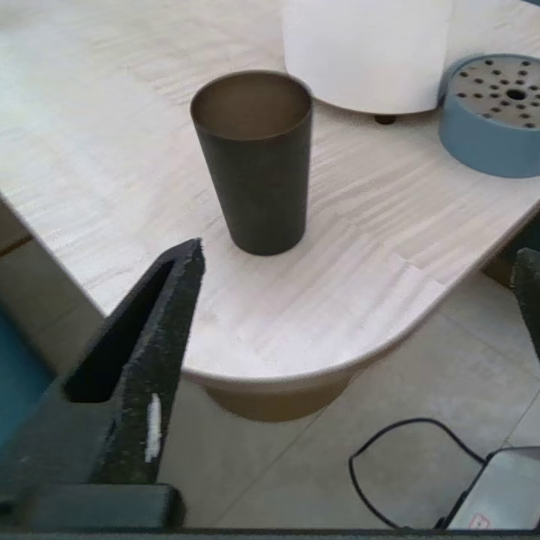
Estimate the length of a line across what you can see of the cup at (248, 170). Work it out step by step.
True span ≈ 14.0 cm
Opposite edges: (246, 251), (252, 70)
Apparent span = √((252 - 246)² + (251 - 70)²) = 181 px
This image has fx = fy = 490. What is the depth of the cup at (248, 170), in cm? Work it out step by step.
Distance = focal length × true span / apparent span = 490 × 14.0 / 181 = 37.9 cm
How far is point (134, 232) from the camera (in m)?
0.437
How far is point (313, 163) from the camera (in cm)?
49.5
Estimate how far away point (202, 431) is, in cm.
106.1
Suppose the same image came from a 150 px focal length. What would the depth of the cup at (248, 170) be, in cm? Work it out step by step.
Distance = focal length × true span / apparent span = 150 × 14.0 / 181 = 11.6 cm
